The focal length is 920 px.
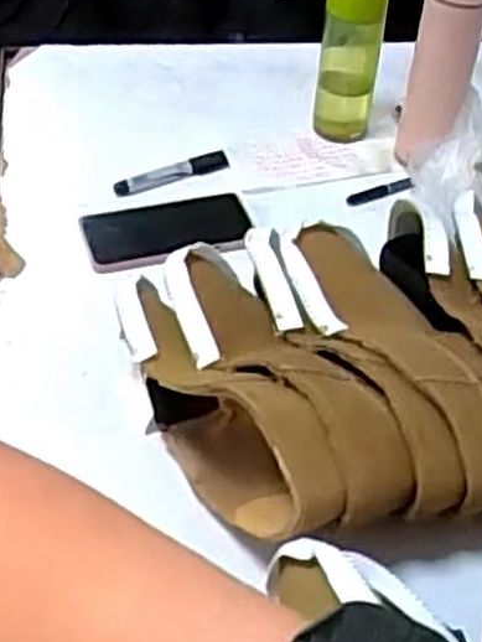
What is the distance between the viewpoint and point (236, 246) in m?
0.907

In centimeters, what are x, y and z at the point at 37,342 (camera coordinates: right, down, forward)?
(-17.4, 1.8, 81.0)

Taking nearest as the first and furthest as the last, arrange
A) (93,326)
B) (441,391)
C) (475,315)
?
(441,391), (475,315), (93,326)

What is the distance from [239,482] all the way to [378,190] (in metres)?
0.424

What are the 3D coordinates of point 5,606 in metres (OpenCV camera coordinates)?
(-0.072, 0.088, 0.293)

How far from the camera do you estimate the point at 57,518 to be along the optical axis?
1.037ft

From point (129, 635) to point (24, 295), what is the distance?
0.603 m

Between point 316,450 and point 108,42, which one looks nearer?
point 316,450

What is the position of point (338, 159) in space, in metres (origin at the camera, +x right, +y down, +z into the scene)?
(0.113, -0.187, 1.058)

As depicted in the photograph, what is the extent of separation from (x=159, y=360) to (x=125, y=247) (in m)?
0.269

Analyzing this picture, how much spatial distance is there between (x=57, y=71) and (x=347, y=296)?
1.979ft

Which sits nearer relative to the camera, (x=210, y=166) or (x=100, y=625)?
(x=100, y=625)

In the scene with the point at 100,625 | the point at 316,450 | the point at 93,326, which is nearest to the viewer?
the point at 100,625

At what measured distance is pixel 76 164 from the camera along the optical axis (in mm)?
987

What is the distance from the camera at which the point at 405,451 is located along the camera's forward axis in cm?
59.9

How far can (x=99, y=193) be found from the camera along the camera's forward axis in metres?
0.961

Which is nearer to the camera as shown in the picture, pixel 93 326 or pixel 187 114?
pixel 93 326

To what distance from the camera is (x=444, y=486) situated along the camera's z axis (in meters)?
0.614

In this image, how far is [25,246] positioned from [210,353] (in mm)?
307

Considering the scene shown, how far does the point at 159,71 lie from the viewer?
1149mm

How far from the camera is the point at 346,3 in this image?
982mm

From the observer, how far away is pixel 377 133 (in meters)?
1.100

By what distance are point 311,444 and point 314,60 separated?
2.522 ft
